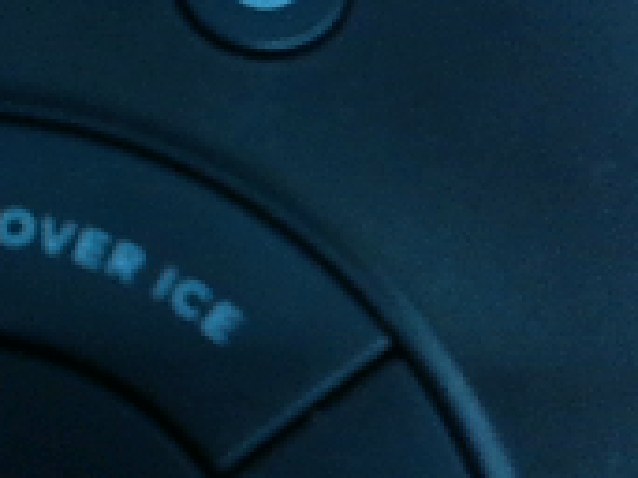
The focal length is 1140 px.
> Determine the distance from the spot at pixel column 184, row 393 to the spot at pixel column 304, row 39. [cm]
About 2.5 cm.
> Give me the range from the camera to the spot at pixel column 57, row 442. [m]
Somewhere near 0.064 m.
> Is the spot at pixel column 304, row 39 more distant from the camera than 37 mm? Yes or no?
Yes.
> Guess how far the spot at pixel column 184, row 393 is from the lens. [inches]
Maybe 2.6 in.
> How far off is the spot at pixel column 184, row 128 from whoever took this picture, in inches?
About 2.8 in from the camera.
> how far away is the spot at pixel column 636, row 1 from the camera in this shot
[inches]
Approximately 3.2 in.
